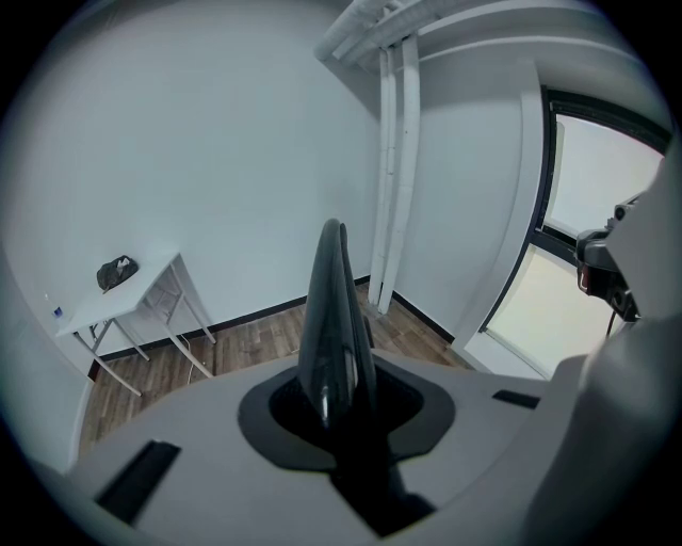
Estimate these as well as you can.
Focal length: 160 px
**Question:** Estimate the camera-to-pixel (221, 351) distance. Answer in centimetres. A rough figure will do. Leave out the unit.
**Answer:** 101

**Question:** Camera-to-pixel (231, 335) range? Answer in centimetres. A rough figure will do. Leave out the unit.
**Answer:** 114

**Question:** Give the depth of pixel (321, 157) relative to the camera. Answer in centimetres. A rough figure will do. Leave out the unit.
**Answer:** 97

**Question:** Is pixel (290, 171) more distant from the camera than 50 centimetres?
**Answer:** yes

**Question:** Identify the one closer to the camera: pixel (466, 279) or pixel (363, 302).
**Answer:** pixel (466, 279)

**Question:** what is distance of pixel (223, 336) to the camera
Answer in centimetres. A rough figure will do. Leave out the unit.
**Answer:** 112

